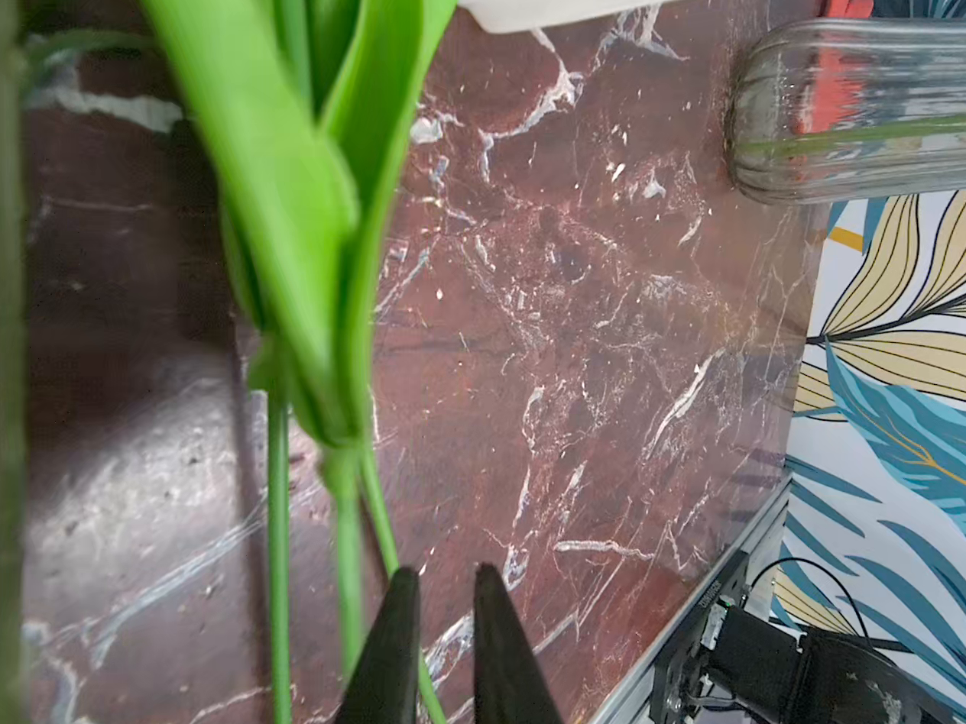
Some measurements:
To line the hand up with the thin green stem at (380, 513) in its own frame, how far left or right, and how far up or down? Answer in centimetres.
left: 2.1; down: 4.2
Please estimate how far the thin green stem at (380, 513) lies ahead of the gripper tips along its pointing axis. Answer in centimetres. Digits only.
5.3
